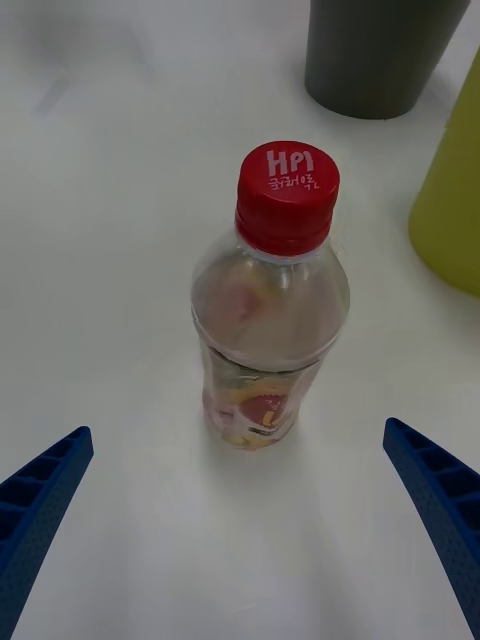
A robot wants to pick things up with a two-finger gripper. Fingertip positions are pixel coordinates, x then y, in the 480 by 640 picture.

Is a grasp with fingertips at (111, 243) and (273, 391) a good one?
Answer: No

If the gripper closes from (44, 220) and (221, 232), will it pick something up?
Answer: No

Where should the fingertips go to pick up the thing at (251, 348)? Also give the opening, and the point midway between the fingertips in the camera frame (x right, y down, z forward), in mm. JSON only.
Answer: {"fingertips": [[208, 189], [347, 314]], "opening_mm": 73, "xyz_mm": [12, -27, 139]}

